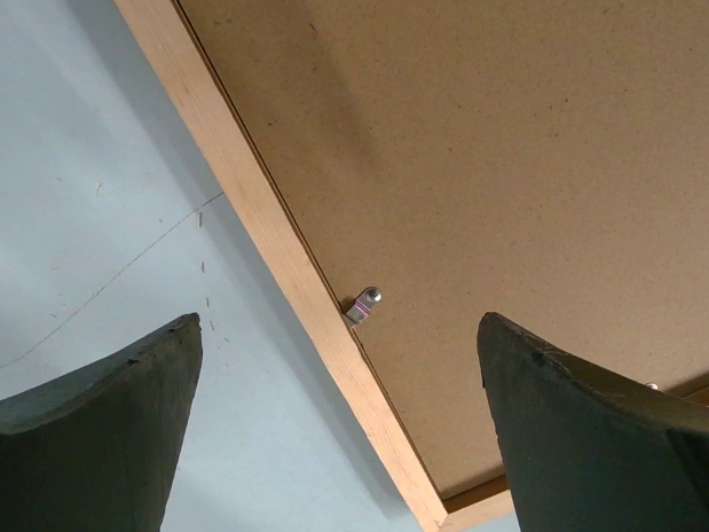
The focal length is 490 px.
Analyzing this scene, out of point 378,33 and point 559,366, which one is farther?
point 378,33

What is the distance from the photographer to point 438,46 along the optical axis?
16.5 centimetres

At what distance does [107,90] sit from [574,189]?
175mm

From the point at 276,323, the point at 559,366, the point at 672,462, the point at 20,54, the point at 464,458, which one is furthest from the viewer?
the point at 464,458

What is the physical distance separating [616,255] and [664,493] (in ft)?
0.54

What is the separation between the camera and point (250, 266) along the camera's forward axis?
0.641ft

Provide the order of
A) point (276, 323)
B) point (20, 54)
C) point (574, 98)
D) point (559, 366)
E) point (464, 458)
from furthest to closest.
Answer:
point (464, 458) → point (276, 323) → point (574, 98) → point (20, 54) → point (559, 366)

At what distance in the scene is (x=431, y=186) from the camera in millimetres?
185

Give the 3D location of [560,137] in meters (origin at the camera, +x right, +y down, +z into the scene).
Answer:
(0.076, -0.048, 0.183)

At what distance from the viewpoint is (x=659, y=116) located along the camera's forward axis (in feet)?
0.60

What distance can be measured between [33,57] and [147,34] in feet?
0.15

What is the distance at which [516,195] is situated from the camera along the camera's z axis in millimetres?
191

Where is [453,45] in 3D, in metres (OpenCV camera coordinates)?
(0.033, -0.074, 0.165)

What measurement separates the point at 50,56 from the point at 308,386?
0.16m

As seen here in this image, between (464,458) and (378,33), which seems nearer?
(378,33)

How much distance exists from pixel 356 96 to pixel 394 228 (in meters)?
0.05

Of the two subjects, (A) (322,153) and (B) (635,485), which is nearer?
(B) (635,485)

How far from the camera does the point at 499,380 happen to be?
0.13 metres

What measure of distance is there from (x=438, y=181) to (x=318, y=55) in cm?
6.2

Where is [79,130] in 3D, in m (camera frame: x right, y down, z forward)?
(-0.096, -0.047, 0.168)

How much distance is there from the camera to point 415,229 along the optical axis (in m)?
0.19

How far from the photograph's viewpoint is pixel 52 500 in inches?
2.84

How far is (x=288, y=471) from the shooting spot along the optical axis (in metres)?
0.24
